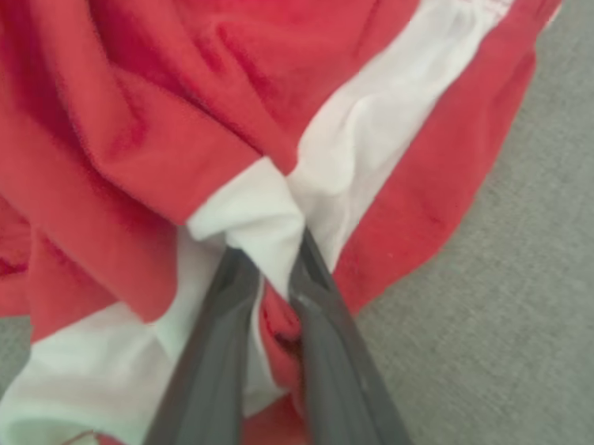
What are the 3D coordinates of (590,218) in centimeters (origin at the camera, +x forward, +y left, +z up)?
(11.3, -8.2, 0.1)

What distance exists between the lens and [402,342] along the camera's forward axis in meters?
0.09

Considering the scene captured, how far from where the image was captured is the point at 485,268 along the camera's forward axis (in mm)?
102

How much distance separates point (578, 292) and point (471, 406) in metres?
0.04

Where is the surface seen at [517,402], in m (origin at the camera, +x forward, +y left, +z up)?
(0.095, -0.053, -0.043)

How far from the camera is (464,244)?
0.10m

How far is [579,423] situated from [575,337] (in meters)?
0.02

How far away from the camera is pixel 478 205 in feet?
0.36

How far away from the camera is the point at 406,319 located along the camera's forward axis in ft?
0.31

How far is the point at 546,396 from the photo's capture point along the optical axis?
3.80 inches

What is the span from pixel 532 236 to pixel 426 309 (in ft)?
0.12

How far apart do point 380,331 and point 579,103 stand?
0.325 ft

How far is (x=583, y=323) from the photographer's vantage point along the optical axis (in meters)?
0.10

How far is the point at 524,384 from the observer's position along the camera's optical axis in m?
0.10

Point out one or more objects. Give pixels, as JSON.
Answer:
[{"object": "garment", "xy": [107, 78]}]
